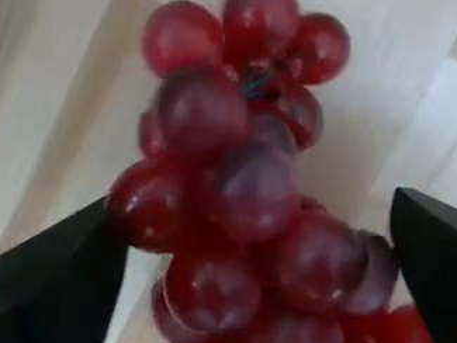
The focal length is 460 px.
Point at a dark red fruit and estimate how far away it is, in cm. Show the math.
Pixel: (262, 3)
Opposite edges: (224, 20), (297, 20)
Apparent span = 297 - 224 = 73 px
Physical span ~ 1.7 cm
Distance from the camera = focal length * physical span / apparent span = 460 * 1.7 / 73 = 10.7 cm
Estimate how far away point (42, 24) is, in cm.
13.0
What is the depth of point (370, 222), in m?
0.137
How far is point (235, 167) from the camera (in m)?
0.081
